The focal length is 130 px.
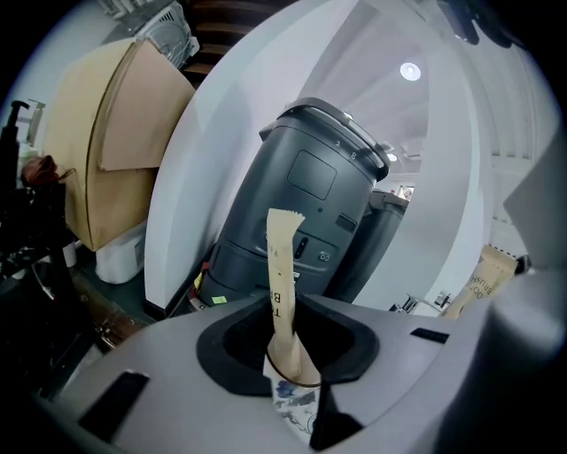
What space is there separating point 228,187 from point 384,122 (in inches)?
240.63

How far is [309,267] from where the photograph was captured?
0.522m

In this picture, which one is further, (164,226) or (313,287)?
(313,287)

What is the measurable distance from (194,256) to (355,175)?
840 mm

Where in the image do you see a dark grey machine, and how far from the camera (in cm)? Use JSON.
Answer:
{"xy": [298, 207], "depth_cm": 44.6}

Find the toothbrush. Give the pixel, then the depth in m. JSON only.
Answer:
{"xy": [281, 275], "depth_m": 0.089}

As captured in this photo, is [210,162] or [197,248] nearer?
[210,162]

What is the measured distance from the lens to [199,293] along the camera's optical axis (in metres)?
0.513

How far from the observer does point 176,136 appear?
0.259 meters

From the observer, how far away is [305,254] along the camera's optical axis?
499 mm

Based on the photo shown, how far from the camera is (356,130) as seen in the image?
35.0cm

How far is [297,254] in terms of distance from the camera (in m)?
0.492

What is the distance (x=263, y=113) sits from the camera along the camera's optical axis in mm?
673

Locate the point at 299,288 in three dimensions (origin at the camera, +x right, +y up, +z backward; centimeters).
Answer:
(7.0, -25.9, -53.7)

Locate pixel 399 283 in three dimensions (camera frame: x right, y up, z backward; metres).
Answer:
(0.438, -0.209, -0.387)

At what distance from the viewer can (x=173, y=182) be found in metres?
0.291

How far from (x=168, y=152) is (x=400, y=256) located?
2.789 feet

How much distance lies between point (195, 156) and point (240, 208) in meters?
0.217

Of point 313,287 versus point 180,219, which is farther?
point 313,287
